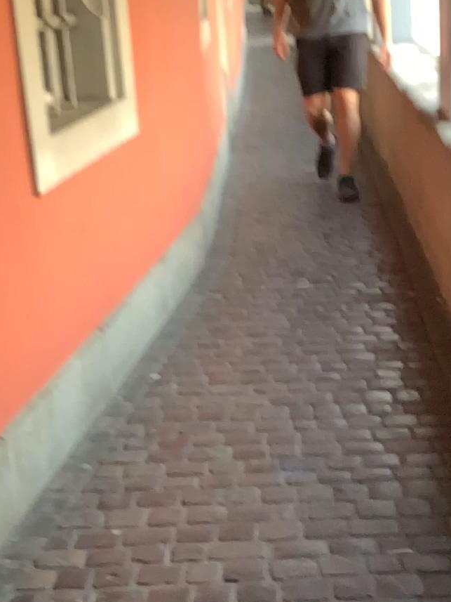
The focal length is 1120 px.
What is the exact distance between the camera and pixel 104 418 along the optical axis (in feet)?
11.3

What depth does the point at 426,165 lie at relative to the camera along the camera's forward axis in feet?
14.7

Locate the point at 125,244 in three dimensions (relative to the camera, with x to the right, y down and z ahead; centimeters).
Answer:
(-34, -19, 391)

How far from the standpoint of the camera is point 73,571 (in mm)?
2607

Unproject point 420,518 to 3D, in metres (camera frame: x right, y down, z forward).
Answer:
(0.48, 0.54, 2.73)

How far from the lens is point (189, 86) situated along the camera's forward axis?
4814 mm

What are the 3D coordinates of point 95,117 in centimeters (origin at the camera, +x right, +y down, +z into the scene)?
(-41, -57, 359)

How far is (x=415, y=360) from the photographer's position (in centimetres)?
377

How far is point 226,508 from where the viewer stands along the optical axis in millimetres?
2855

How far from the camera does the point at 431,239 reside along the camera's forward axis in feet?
14.2

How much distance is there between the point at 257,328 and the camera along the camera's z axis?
13.6 ft

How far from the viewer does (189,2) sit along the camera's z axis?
4804mm
